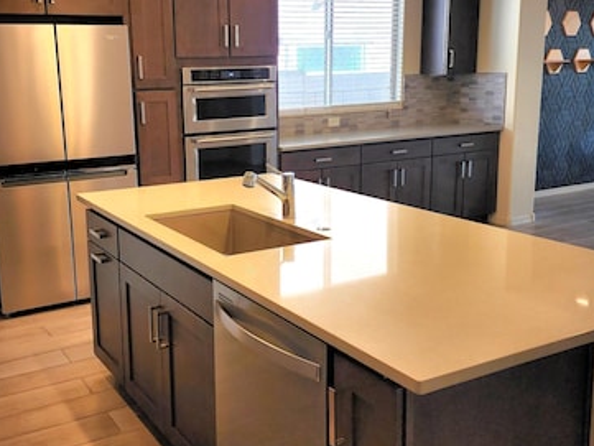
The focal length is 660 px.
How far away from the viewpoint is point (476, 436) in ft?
4.87

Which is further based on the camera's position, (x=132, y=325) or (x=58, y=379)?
(x=58, y=379)

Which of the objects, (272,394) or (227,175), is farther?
(227,175)

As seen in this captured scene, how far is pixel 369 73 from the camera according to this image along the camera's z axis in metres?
6.02

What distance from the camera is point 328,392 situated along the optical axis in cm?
151

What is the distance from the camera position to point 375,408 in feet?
4.61

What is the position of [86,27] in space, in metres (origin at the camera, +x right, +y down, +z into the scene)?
(-1.25, -1.16, 3.79)

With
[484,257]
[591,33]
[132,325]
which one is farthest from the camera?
[591,33]

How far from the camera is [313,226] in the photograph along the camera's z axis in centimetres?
237

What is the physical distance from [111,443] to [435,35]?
4.69 m

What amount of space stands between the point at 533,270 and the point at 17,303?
3.08m

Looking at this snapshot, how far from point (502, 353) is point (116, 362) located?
1.98 m

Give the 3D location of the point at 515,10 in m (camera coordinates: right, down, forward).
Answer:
(1.83, -1.79, 5.73)

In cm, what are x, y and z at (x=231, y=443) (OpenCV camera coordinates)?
(-20, 66, 201)

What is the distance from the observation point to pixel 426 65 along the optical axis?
6138 millimetres

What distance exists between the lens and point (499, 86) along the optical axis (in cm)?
599

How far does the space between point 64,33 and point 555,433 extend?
3.27 meters

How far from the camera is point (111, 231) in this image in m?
2.70

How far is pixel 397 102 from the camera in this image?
6.21 metres

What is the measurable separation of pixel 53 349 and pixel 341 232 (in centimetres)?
197

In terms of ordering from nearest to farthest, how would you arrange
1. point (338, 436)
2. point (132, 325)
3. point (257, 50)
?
point (338, 436) < point (132, 325) < point (257, 50)

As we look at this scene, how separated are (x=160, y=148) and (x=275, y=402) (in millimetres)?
2866

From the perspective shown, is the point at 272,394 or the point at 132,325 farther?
the point at 132,325
